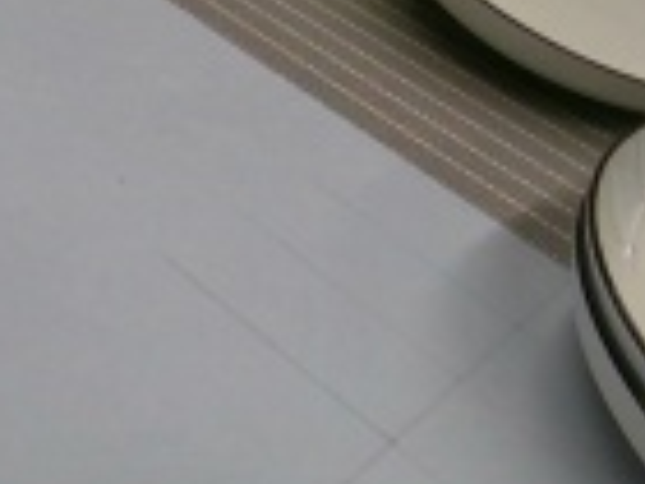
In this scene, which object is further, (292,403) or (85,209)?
(85,209)

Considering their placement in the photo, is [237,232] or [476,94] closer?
[237,232]

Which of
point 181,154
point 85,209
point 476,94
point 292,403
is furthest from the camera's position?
point 476,94

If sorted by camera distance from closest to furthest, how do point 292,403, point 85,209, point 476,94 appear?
1. point 292,403
2. point 85,209
3. point 476,94

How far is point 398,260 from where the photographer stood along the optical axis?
28.1 cm

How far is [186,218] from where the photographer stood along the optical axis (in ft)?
0.873

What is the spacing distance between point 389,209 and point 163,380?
99 mm

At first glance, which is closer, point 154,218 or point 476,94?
point 154,218

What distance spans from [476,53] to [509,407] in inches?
6.69

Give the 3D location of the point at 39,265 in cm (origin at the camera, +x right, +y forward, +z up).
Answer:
(-6.9, 23.5, -0.6)

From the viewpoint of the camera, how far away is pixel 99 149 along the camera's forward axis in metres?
0.275

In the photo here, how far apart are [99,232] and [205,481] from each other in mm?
76

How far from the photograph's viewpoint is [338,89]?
33.6cm

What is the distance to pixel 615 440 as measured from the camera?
10.08 inches

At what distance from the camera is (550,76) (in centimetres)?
36.8

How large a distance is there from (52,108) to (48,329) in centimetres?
8.7

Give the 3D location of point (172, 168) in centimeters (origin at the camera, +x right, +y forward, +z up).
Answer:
(-4.3, 28.0, 2.1)

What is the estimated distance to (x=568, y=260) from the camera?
30.5 cm

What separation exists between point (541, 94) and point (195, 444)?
212 mm

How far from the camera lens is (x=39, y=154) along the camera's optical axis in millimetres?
266

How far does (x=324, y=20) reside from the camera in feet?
1.210

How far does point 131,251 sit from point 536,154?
0.150 m

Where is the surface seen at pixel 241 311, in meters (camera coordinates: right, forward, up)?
(-0.021, 0.246, -0.017)
